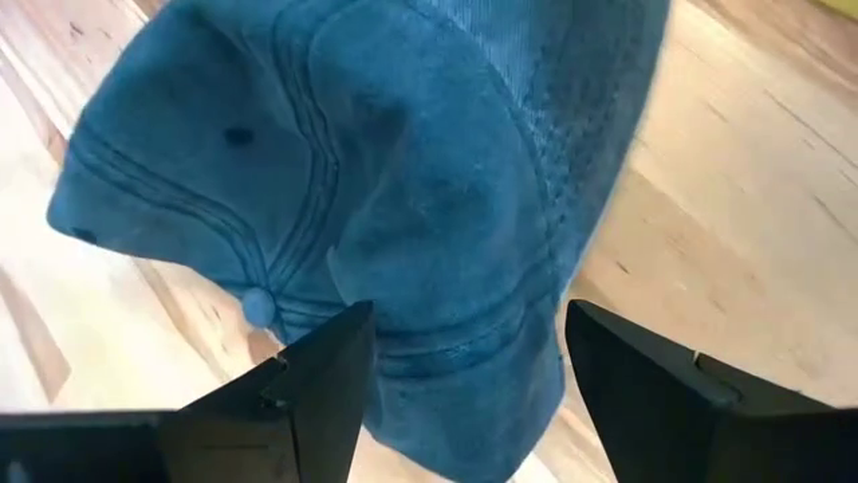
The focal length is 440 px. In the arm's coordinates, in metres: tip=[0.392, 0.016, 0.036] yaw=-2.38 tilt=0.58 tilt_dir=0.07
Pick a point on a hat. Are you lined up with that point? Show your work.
Hat: at (401, 175)
Spot straight below the gripper: (480, 316)
Gap right in the image: about -0.016 m
Gap up in the image: about 0.035 m
Image right, in the arm's axes = (cos(yaw), sin(yaw)) = (cos(-2.38), sin(-2.38)) = (-0.724, -0.690)
Image up, in the arm's axes = (-sin(yaw), cos(yaw)) = (0.690, -0.724)
Move = gap right * image right + gap up * image up = -0.016 * (-0.724, -0.690) + 0.035 * (0.690, -0.724) = (0.036, -0.014) m
Goal = tip + move = (0.392, 0.016) + (0.036, -0.014) = (0.428, 0.002) m
Distance to move = sqrt(0.036^2 + (-0.014)^2) = 0.039 m
Lined up (within 0.02 m)? 0.039 >= 0.02, so no
